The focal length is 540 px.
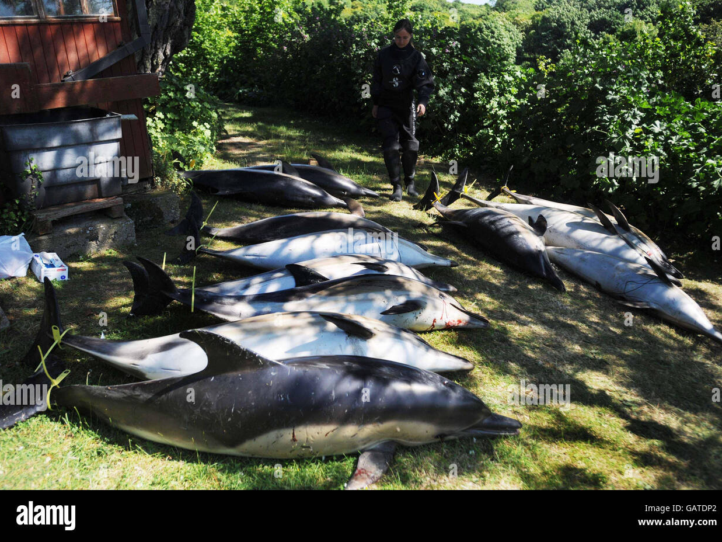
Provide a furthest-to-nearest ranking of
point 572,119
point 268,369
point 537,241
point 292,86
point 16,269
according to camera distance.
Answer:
1. point 292,86
2. point 572,119
3. point 537,241
4. point 16,269
5. point 268,369

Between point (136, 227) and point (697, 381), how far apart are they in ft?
19.1

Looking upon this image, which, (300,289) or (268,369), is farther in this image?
(300,289)

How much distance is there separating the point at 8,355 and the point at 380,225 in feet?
12.8

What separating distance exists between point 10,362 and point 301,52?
11.2 meters

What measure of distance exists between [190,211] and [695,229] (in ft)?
20.0

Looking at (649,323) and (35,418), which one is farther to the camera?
(649,323)

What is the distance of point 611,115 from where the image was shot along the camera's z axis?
7.60 meters

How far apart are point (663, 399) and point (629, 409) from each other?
37 centimetres

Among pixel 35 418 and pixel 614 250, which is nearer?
pixel 35 418

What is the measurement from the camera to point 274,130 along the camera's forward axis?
11426 mm

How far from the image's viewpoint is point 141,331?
432 cm

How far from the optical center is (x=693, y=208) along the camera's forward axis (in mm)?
6506

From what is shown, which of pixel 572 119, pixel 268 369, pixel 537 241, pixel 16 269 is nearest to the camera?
pixel 268 369

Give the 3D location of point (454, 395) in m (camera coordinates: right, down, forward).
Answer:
(0.59, 0.79, 3.45)

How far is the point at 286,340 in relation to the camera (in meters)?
3.65

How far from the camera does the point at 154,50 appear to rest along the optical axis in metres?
7.74

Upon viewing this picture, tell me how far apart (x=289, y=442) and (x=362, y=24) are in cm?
1108

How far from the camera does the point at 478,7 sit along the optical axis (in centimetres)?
4578

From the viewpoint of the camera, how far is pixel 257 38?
49.5ft

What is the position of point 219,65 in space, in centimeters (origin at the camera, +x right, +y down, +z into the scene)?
(-388, -564, 1496)

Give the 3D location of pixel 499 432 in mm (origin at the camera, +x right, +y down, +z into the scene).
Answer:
(921, 1069, 3586)

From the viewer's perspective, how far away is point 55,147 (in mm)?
5080
